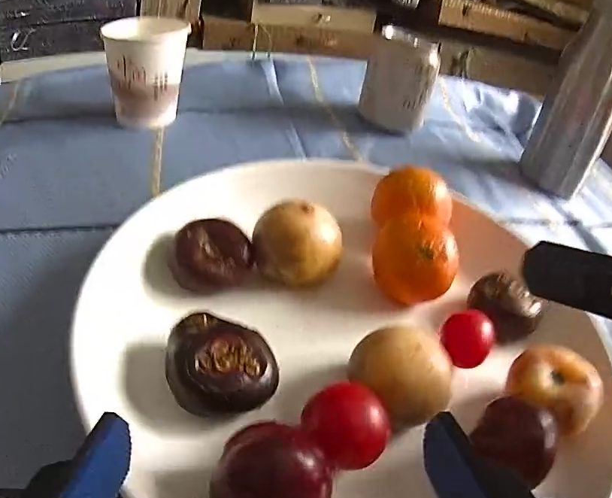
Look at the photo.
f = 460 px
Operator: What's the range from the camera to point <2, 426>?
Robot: about 15.7cm
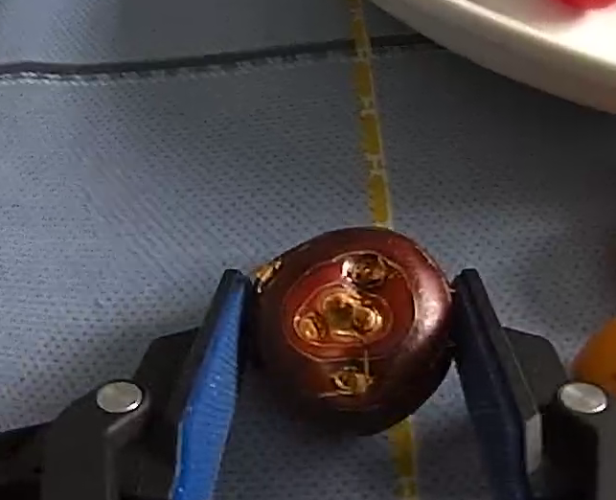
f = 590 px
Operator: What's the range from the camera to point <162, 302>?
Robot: about 13.9cm
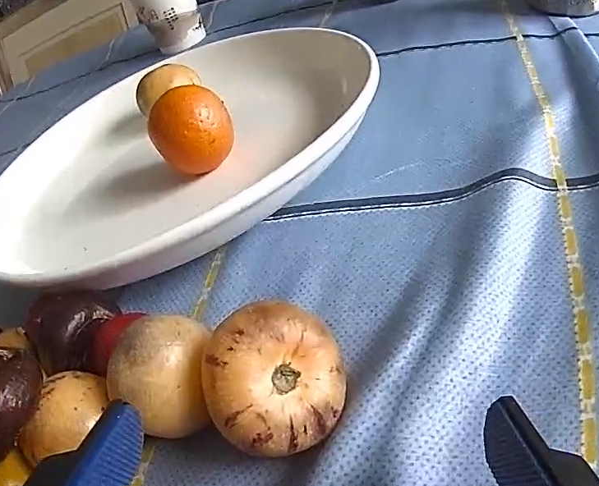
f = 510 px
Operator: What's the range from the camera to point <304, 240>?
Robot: about 22.4cm
